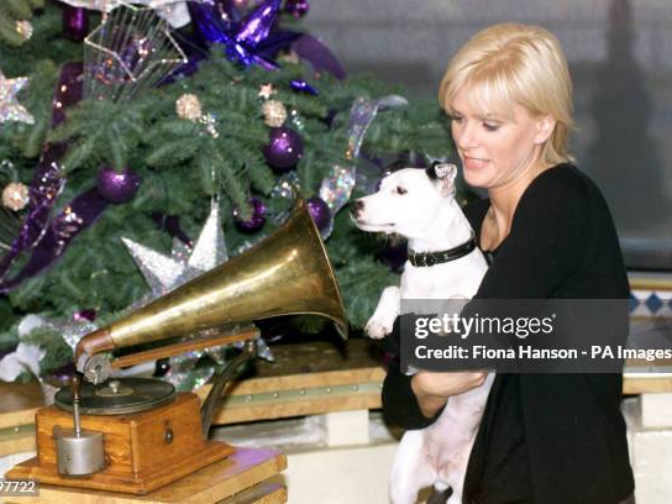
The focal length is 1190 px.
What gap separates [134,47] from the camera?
2805 mm

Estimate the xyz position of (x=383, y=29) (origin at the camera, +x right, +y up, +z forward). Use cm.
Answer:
(16, 73, 390)

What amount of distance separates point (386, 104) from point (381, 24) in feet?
3.15

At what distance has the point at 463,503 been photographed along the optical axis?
85.8 inches

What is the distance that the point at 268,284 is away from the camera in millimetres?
2021

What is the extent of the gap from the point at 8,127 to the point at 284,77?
26.4 inches

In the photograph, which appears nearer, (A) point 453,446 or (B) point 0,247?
(A) point 453,446

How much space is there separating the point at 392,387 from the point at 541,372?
32 cm

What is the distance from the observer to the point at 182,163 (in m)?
2.85

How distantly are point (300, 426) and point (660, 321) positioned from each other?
1.07 metres

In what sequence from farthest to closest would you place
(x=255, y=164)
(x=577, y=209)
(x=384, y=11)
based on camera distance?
(x=384, y=11)
(x=255, y=164)
(x=577, y=209)

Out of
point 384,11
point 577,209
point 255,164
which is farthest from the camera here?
point 384,11

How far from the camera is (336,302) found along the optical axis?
2.08 metres

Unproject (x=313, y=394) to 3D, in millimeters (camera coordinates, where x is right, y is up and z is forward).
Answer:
(-57, -354, 2961)

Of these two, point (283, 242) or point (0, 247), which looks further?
point (0, 247)

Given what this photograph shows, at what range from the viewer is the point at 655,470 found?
3026 millimetres

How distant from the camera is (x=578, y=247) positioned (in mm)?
1972

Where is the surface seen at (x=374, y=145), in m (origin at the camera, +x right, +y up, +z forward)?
(0.10, 0.26, 2.96)

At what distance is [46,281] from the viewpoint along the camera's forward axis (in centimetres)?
285

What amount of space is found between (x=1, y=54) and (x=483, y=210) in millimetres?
1369

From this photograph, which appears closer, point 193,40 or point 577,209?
point 577,209

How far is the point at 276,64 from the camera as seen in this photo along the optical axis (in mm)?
2996

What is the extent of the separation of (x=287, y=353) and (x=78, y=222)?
2.27 feet
